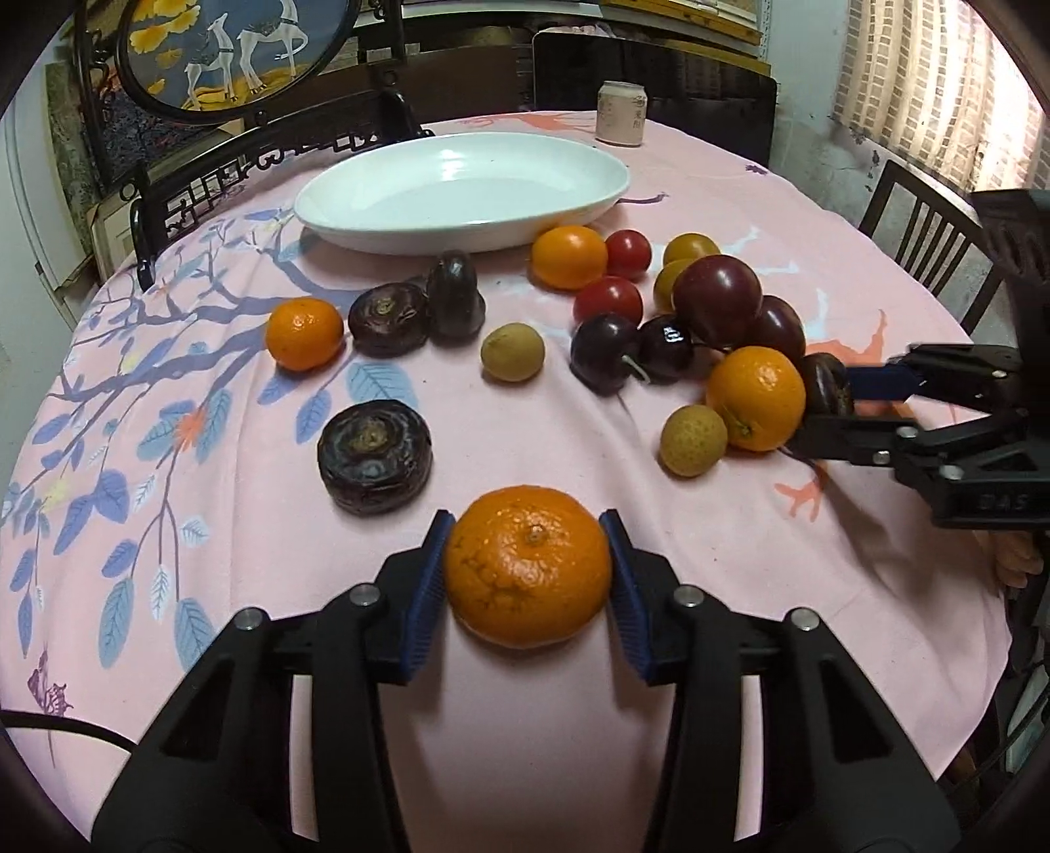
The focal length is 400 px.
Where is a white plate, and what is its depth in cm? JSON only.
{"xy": [464, 191], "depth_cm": 29.9}
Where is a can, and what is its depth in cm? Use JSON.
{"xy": [621, 102], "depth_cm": 38.5}
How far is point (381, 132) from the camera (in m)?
0.426
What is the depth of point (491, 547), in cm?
9.1
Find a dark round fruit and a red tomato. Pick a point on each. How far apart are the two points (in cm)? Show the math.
Dark round fruit: pixel (373, 451), depth ≈ 12.6 cm
Red tomato: pixel (610, 294), depth ≈ 17.0 cm
Gap in the image plane ≈ 10.9 cm
Depth gap = 17.0 - 12.6 = 4.4 cm
Straight-line distance = sqrt(gap in the image plane^2 + depth gap^2) = sqrt(10.9^2 + 4.4^2) = 11.8 cm
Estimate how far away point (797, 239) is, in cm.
27.6
